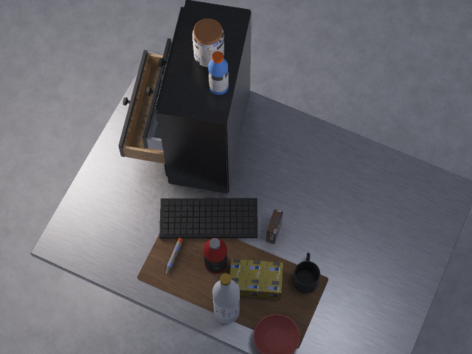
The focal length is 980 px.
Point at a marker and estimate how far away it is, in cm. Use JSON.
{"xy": [174, 254], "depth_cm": 297.7}
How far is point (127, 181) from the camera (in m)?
3.10
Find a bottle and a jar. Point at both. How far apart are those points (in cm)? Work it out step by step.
Bottle: pixel (226, 299), depth: about 271.9 cm
Jar: pixel (207, 40), depth: about 261.4 cm
Offset in the image plane: about 70.3 cm
Depth offset = 271.9 - 261.4 = 10.5 cm
Distance = sqrt(offset in the image plane^2 + depth offset^2) = sqrt(70.3^2 + 10.5^2) = 71.1 cm
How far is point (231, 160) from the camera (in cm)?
299.1
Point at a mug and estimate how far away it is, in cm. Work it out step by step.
Location: (306, 276)
Edge pixels: (294, 271), (319, 275)
Apparent span = sqrt((319 - 294)^2 + (275 - 271)^2) = 25 px
Physical span: about 7.7 cm
Distance from the camera = focal length * physical span / apparent span = 980 * 7.7 / 25 = 301.8 cm
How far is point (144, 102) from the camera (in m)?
3.09
